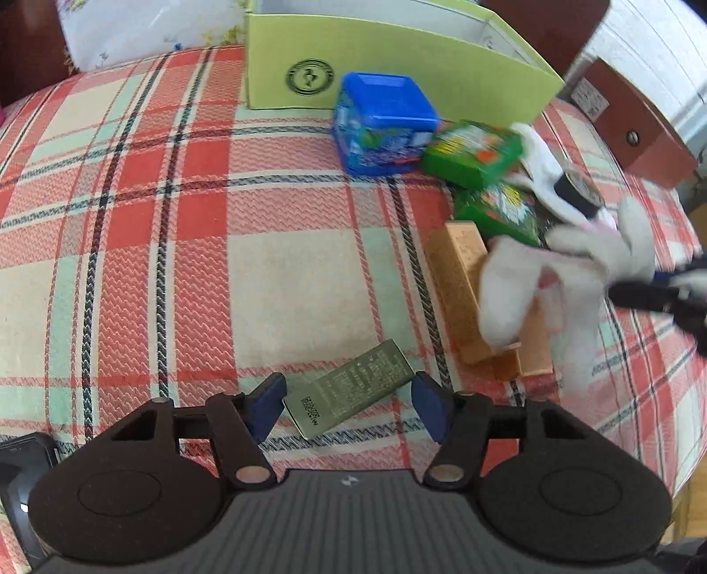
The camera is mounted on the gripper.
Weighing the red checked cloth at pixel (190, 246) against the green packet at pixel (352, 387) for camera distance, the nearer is the green packet.
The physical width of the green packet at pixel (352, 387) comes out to 0.021 m.
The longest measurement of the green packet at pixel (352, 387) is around 0.056 m.
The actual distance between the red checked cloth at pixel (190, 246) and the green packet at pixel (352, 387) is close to 0.123 m.
